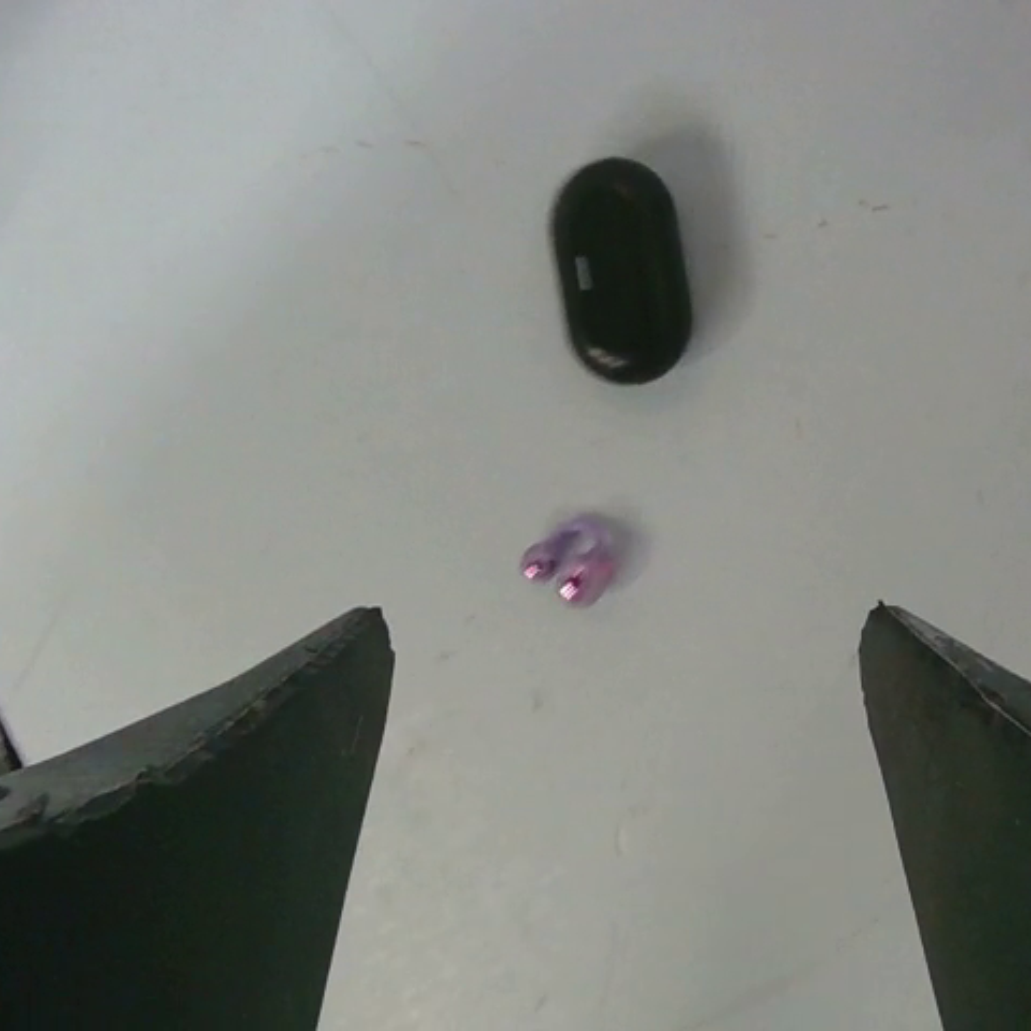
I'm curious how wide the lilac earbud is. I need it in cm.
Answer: Roughly 2.6cm.
